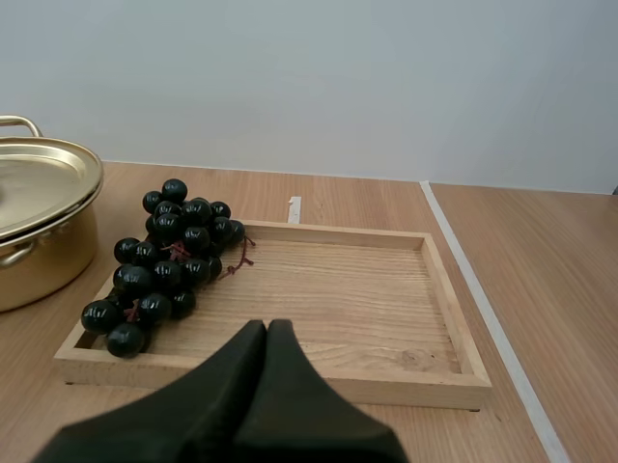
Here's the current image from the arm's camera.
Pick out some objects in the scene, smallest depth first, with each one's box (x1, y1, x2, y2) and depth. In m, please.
- black grape bunch: [81, 178, 255, 358]; 0.251 m
- wooden tray: [55, 221, 491, 409]; 0.285 m
- gold metal pot: [0, 116, 102, 312]; 0.286 m

